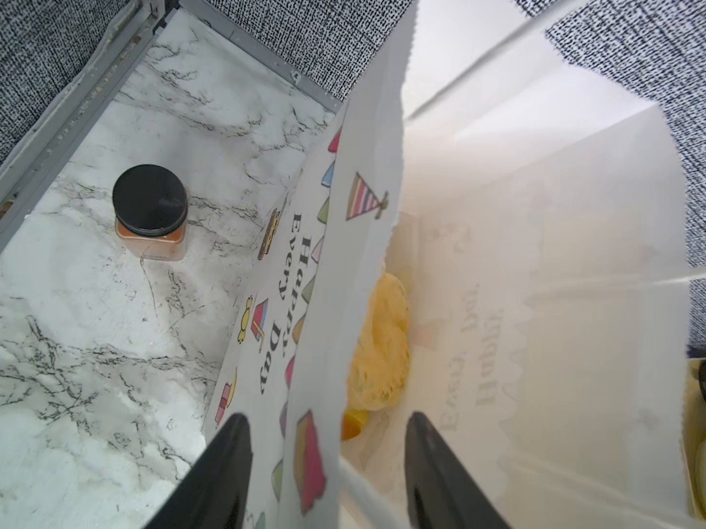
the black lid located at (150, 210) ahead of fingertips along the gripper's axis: 13.0 cm
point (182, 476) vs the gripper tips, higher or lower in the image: Lower
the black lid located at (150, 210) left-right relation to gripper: Left
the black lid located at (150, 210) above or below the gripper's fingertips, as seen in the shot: Above
